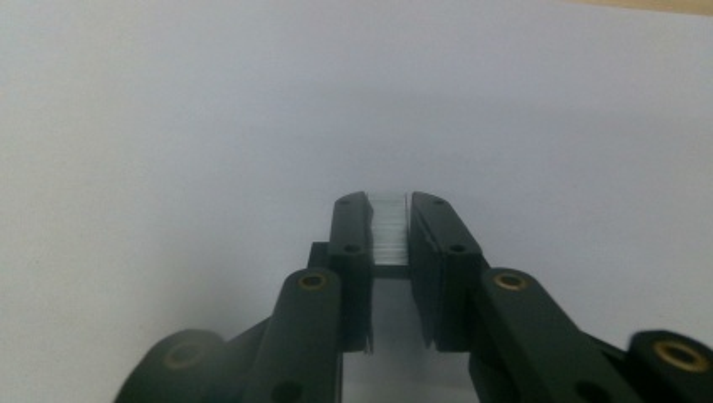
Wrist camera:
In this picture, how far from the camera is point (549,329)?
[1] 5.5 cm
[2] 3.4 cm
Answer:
1
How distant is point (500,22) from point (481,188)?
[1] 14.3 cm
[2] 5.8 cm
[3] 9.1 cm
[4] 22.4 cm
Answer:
3
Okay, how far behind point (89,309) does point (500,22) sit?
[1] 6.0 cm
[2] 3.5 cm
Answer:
1
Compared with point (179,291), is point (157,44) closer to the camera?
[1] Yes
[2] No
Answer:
2
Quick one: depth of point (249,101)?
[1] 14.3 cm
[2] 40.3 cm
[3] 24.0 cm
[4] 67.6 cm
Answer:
1
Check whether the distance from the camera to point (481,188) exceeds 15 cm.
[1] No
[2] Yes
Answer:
1
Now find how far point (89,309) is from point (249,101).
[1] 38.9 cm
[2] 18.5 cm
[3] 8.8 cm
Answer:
3
